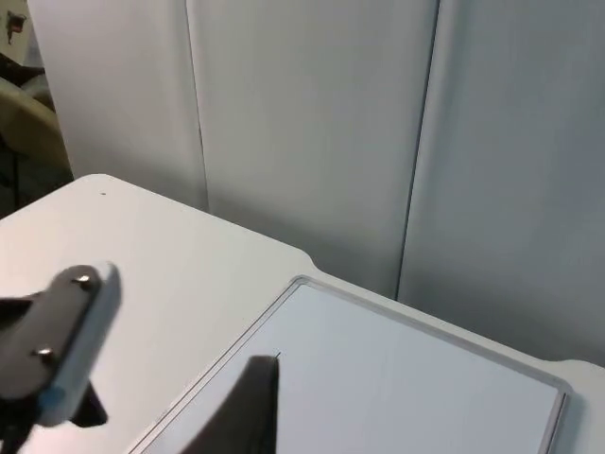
Of the spot at pixel (503,87) and the spot at pixel (81,418), which is a longer way from the camera?
The spot at pixel (503,87)
For this image, determine the depth of the grey partition wall at (311,143).
871 millimetres
Find the distance between the spot at pixel (212,322) and the camera.
797 millimetres
